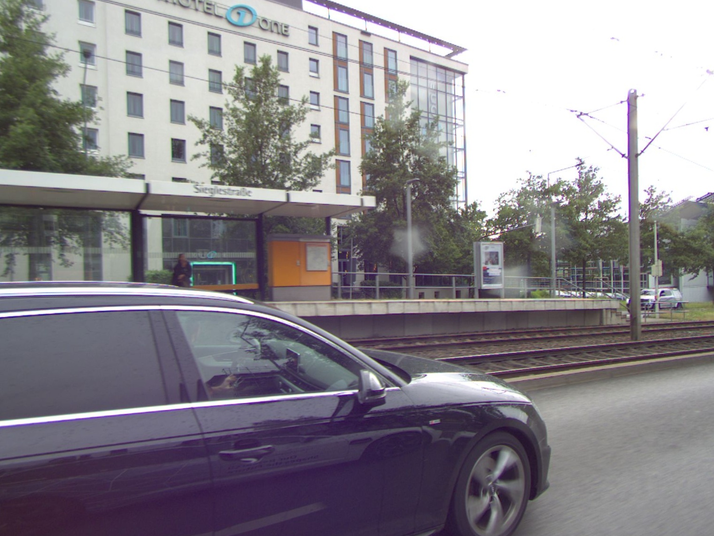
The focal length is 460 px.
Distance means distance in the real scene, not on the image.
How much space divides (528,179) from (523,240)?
18.2 feet

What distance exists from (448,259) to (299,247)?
26.9 meters

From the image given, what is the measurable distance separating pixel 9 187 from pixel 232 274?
23296 mm

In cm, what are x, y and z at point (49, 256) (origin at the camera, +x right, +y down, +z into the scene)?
(-780, -29, 1125)

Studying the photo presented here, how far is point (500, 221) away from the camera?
3730 centimetres

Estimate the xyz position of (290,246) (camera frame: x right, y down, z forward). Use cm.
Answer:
(-210, -64, 1442)

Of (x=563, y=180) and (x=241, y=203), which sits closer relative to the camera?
(x=241, y=203)

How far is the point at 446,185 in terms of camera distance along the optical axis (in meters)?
29.8

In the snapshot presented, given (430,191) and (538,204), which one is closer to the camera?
(430,191)

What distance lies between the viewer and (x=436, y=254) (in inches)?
1483

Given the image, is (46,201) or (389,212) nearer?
(46,201)

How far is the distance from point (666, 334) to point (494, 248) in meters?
6.65

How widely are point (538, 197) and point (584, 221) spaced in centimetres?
463

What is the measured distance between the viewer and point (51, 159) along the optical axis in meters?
18.3

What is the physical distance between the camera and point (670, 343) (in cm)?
1329

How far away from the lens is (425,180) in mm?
29490

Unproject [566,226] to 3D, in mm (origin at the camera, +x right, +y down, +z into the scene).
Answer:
(16406, -3071, 37614)

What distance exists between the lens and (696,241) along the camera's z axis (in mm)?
47283

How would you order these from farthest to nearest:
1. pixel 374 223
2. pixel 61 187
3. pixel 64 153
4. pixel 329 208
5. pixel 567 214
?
pixel 567 214 → pixel 374 223 → pixel 64 153 → pixel 329 208 → pixel 61 187

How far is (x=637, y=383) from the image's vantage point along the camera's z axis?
276 inches

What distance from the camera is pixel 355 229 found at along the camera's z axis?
29118mm

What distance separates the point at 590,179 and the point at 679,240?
12850mm

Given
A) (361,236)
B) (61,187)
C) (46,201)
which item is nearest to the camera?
(61,187)
